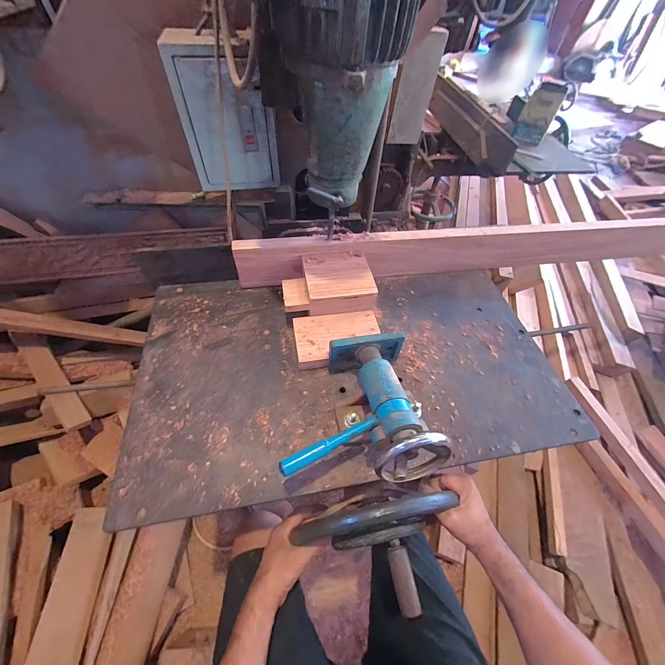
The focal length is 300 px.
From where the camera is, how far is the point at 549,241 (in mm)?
670

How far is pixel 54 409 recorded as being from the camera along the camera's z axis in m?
0.85

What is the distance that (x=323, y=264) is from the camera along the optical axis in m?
0.58

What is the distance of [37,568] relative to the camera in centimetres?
71.5

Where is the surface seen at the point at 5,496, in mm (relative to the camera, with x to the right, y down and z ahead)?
(-874, 439, 790)

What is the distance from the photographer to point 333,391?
0.50m

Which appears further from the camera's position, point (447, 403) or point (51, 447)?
point (51, 447)

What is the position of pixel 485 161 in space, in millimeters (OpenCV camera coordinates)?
(516, -578, 1000)

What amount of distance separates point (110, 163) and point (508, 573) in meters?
1.34

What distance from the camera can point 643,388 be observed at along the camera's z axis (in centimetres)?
116.2

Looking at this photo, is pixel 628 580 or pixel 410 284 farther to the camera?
pixel 628 580

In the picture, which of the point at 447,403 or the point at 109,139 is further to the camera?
the point at 109,139

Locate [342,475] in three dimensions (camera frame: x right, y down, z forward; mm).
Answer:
(15, 207, 428)

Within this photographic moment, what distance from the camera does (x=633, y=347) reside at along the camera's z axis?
1.25 meters

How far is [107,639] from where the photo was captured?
663mm

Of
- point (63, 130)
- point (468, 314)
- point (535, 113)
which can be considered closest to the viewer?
point (468, 314)

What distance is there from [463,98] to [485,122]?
0.19 metres

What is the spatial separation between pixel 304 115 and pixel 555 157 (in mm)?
1042

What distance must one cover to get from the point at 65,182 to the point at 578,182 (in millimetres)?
2790

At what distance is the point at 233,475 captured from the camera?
0.42m

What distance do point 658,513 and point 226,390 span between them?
126.3 centimetres

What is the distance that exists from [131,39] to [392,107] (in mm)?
649

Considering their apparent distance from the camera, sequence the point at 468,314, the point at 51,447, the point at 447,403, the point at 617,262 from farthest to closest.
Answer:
1. the point at 617,262
2. the point at 51,447
3. the point at 468,314
4. the point at 447,403
